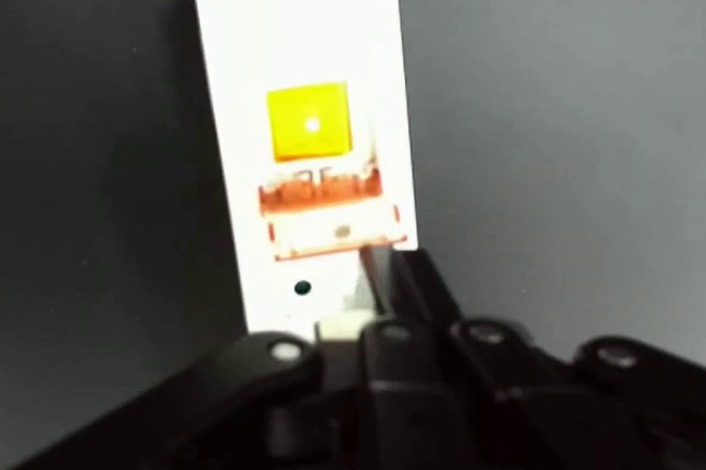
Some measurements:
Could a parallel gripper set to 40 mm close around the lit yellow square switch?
Yes
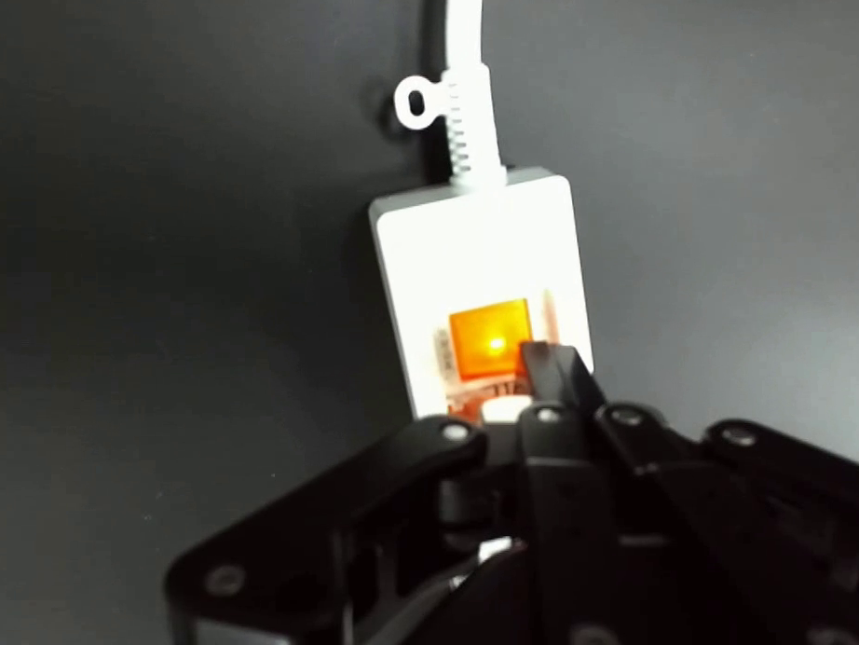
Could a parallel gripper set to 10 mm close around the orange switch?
No
